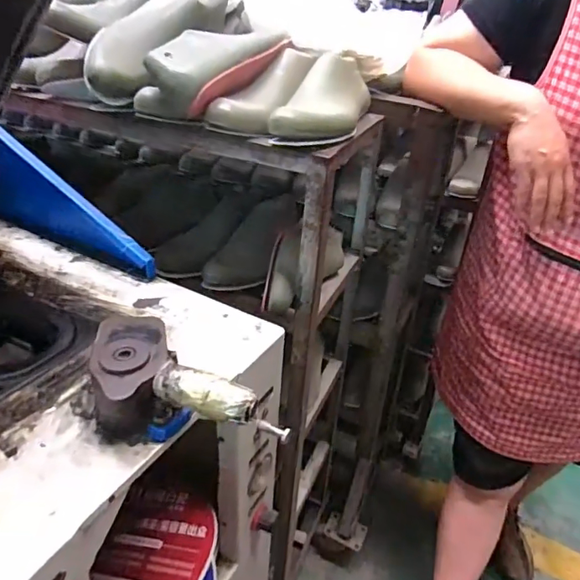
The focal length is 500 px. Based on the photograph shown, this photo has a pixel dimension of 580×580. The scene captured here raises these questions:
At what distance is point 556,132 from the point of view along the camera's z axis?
0.646 m

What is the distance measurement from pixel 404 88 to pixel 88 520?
2.428 ft

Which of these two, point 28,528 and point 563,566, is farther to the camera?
point 563,566

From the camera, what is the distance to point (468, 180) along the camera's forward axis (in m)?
1.072

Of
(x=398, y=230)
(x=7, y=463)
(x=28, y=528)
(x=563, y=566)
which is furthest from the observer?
(x=563, y=566)

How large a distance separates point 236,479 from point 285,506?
34.3cm

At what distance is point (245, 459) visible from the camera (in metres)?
0.647

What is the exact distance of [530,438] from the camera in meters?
0.917

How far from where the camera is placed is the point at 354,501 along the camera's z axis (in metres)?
1.206

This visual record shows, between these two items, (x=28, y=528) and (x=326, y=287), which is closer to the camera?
(x=28, y=528)

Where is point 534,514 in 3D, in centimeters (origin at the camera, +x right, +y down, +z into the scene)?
(69.5, 63.5, 140.6)

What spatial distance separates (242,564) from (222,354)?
1.252 ft

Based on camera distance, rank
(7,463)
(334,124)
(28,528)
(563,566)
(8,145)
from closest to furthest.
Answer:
(28,528), (7,463), (334,124), (8,145), (563,566)

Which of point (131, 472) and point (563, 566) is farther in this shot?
point (563, 566)

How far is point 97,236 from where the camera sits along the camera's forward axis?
2.323ft

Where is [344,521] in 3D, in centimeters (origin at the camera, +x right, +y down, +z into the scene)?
(13.1, 55.1, 120.5)

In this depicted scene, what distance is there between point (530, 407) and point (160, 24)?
2.806ft

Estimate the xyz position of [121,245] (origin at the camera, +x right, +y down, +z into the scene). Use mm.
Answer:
(-228, -61, 687)

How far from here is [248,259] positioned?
0.767 metres

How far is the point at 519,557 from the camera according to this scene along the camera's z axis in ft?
4.081

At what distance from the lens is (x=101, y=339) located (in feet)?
1.570

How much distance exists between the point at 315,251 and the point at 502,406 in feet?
1.660

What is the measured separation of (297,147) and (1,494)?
0.455m
